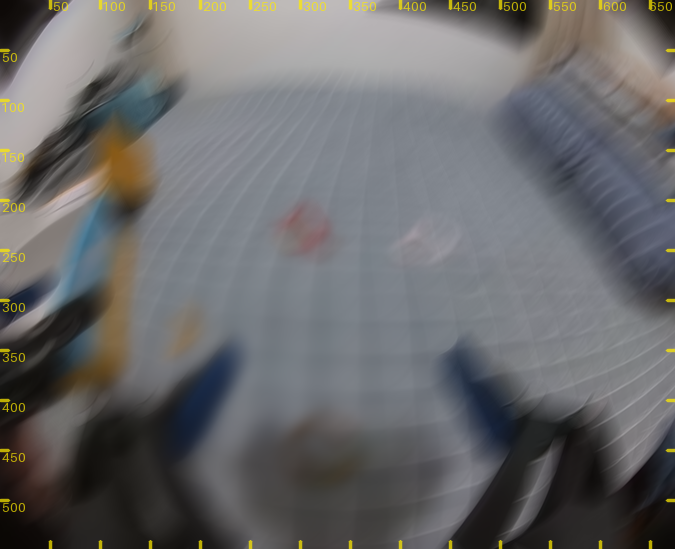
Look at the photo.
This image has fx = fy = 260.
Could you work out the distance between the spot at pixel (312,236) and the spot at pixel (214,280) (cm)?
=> around 14 cm
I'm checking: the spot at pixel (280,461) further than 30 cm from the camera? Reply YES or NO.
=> NO
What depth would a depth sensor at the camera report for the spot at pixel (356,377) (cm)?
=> around 22 cm
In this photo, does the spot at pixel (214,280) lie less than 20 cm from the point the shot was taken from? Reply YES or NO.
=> NO
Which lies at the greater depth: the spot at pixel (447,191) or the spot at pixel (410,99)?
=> the spot at pixel (410,99)
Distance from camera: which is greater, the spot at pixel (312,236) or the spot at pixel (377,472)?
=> the spot at pixel (312,236)
